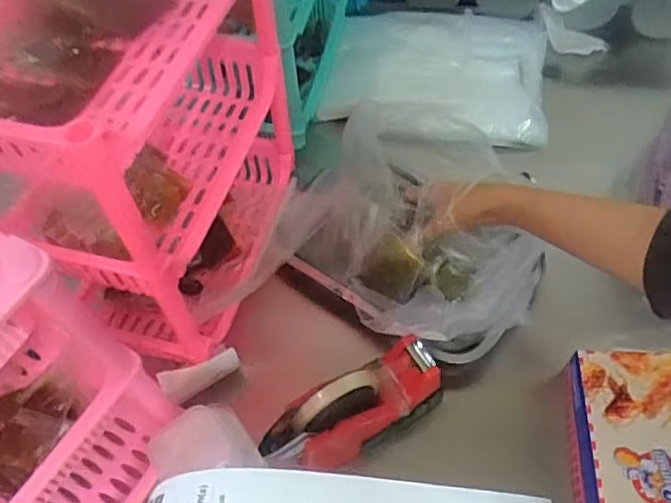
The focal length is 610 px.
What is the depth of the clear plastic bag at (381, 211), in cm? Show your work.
Edges: (294, 252), (544, 252)
Actual size ≈ 28.5 cm
Size in pixels = 544 − 294 = 250 px
Depth = focal length × actual size ÷ size in pixels = 610 × 28.5 ÷ 250 = 69.5 cm
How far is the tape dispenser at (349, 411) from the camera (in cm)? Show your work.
Edges: (268, 465), (434, 359)
Actual size ≈ 19.0 cm
Size in pixels = √((434 − 268)² + (465 − 359)²) = 197 px
Depth = focal length × actual size ÷ size in pixels = 610 × 19.0 ÷ 197 = 58.8 cm
